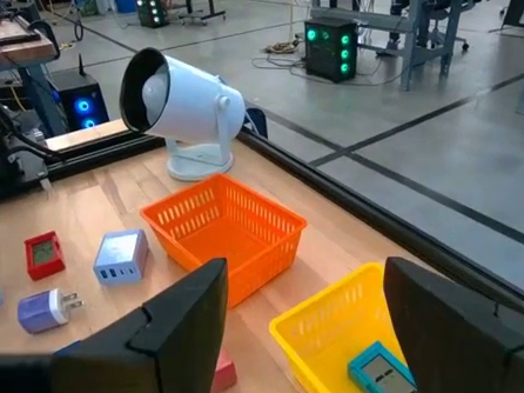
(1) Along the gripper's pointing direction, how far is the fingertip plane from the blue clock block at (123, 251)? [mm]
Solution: Around 270 mm.
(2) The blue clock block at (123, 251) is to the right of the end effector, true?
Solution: No.
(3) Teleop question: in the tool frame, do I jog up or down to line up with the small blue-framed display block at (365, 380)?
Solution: Down.
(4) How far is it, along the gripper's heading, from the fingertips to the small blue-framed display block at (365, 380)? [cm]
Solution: Around 12.7 cm.
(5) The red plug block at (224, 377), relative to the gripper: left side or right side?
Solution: Left.
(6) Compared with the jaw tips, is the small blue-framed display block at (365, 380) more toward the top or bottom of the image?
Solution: Bottom.
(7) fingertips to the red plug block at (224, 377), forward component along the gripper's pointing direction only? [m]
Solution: Around 0.134 m.
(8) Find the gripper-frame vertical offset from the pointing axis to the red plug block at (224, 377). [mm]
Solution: 169 mm down.
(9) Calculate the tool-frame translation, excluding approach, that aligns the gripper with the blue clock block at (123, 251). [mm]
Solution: 173 mm left, 129 mm down.
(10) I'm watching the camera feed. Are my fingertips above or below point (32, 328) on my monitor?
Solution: Above.
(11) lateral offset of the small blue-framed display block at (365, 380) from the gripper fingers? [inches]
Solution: 2.3 in right.
